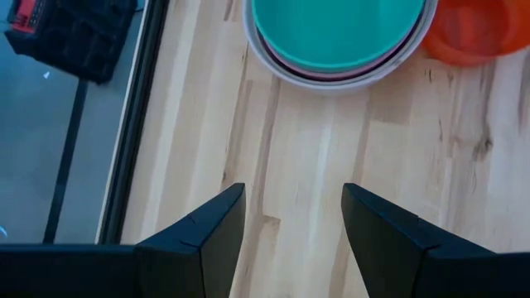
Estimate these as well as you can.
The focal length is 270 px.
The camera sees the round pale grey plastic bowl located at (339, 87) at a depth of 25 centimetres.
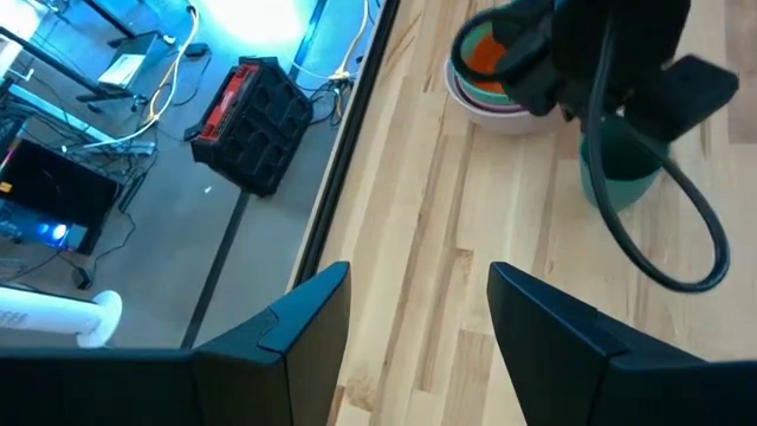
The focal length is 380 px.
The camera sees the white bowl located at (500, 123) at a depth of 48 centimetres.
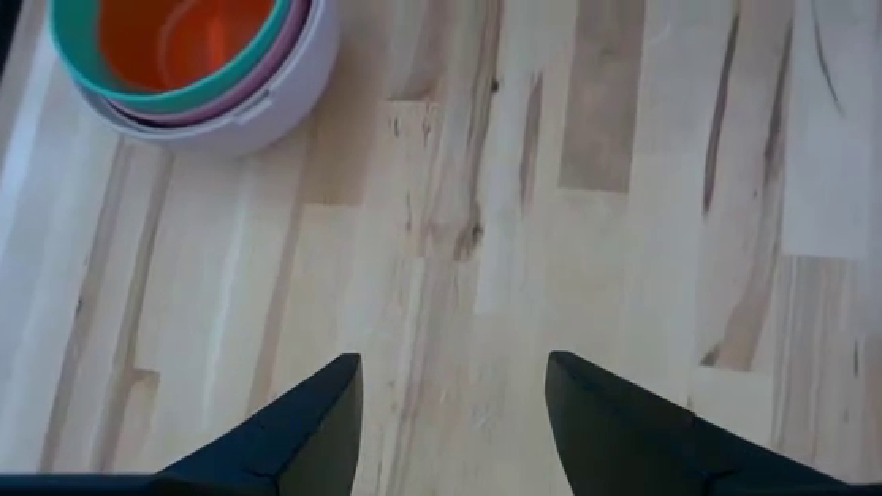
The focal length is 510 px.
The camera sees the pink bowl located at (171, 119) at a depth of 30 centimetres.
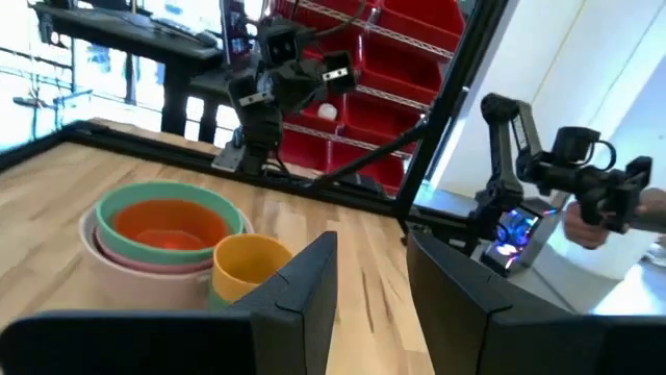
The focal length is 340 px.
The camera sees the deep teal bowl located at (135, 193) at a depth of 40 centimetres.
